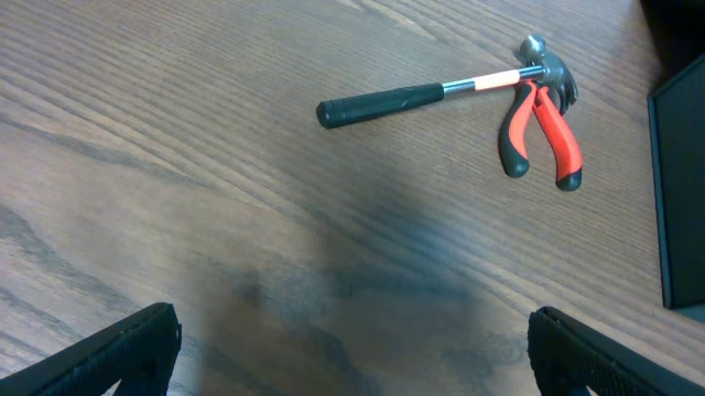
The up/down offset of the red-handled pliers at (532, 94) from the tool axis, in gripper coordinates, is 2.9 centimeters up.
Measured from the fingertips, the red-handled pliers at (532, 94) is 22.1 centimeters away.
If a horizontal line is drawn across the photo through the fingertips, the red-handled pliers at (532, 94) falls above it.
